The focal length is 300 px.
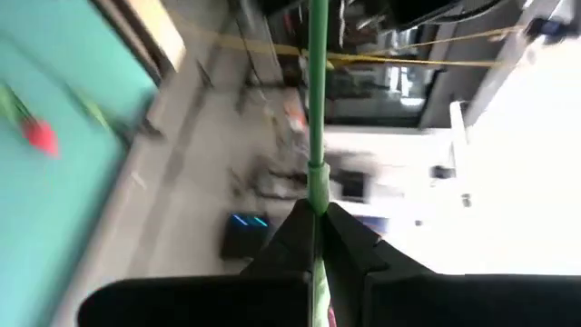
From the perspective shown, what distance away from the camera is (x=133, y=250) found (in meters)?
1.838

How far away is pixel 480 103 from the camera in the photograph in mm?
3596

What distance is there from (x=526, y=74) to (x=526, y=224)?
1.574 meters

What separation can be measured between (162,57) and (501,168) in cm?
366.0

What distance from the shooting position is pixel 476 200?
3459 millimetres

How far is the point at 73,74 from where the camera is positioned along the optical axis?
491mm

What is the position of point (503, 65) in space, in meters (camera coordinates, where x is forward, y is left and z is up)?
(3.322, -2.358, 1.110)

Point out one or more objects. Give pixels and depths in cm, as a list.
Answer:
- green stem (317, 194): 9.7 cm

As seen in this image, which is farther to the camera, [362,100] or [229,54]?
[362,100]

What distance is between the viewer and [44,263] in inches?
17.97

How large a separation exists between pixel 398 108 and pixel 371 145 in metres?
0.767

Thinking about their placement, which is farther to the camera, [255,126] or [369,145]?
[369,145]

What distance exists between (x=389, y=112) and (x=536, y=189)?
89.18 inches

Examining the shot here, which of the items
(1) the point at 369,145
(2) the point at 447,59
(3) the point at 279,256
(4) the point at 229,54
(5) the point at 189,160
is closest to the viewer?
(3) the point at 279,256

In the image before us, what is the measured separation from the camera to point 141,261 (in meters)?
1.906

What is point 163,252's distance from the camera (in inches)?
84.10

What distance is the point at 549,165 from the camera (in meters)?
2.819

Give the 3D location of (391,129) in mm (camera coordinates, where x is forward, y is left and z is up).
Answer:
(4958, -1608, 571)
